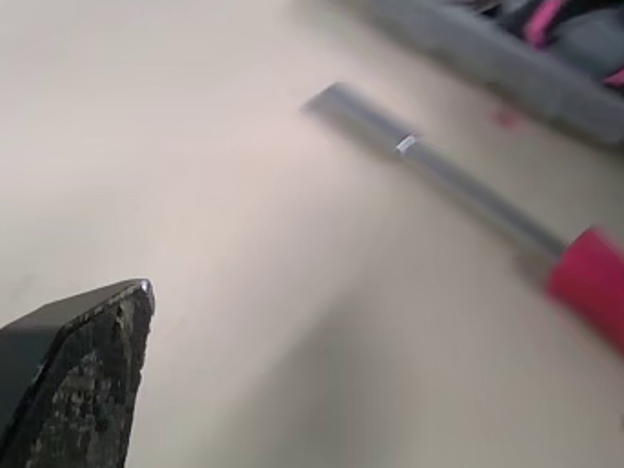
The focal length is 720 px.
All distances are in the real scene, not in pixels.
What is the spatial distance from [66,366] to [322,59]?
0.176 metres

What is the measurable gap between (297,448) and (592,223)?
107mm

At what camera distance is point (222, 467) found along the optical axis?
5.51 inches

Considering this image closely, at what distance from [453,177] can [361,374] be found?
71 mm

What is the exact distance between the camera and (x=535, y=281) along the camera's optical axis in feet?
0.600

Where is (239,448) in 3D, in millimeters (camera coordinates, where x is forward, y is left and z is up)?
(143, 14, -43)

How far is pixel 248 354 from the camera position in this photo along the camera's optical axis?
15.9cm

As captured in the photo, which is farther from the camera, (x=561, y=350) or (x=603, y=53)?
(x=603, y=53)

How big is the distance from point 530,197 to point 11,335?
0.160 metres

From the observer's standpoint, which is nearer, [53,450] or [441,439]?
[53,450]

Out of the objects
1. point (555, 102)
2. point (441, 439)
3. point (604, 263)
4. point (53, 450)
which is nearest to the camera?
point (53, 450)

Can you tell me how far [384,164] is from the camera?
20.4 centimetres

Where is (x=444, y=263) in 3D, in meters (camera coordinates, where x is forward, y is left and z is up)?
(0.183, -0.034, -0.007)

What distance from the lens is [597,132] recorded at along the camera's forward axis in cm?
21.6

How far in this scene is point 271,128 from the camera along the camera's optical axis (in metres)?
0.208

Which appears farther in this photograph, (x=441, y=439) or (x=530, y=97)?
(x=530, y=97)

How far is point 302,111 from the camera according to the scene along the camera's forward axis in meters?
0.214

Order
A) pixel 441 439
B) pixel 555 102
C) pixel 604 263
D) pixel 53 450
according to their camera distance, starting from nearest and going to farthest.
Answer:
pixel 53 450
pixel 441 439
pixel 604 263
pixel 555 102

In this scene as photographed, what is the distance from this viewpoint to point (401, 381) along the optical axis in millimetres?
159

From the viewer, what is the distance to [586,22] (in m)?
0.244

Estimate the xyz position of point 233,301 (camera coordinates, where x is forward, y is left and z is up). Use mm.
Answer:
(168, 18, -16)

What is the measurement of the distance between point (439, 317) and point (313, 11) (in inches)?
4.97
